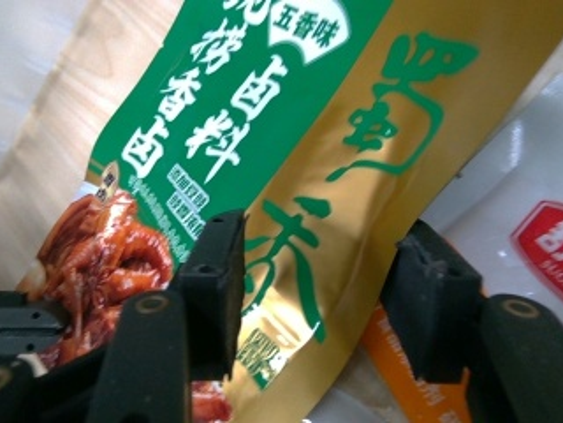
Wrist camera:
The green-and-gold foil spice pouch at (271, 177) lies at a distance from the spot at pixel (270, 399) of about 7.5 centimeters.
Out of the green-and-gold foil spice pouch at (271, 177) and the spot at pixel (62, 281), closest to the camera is the green-and-gold foil spice pouch at (271, 177).
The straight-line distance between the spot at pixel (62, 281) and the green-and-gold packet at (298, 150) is 12.7 centimeters.
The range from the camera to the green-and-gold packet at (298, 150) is 13.2 centimeters.
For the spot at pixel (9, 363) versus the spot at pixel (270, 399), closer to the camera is the spot at pixel (9, 363).
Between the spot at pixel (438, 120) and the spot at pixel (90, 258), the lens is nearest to the spot at pixel (438, 120).
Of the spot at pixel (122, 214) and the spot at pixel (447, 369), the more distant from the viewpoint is the spot at pixel (122, 214).
